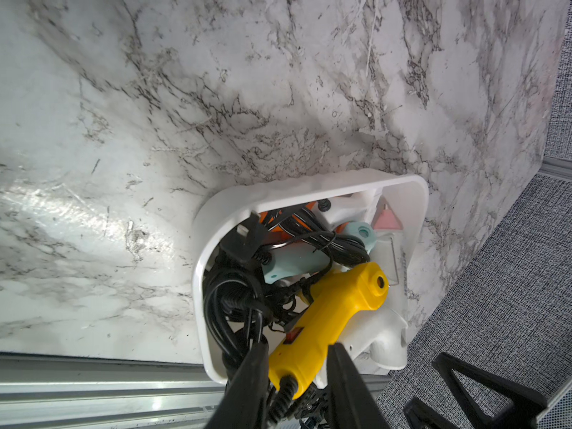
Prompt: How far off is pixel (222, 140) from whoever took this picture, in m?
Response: 0.181 m

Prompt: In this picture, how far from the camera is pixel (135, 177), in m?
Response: 0.162 m

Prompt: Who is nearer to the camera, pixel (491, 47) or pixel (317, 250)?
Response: pixel (317, 250)

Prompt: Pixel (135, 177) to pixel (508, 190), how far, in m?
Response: 0.758 m

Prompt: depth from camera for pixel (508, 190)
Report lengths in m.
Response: 0.566 m

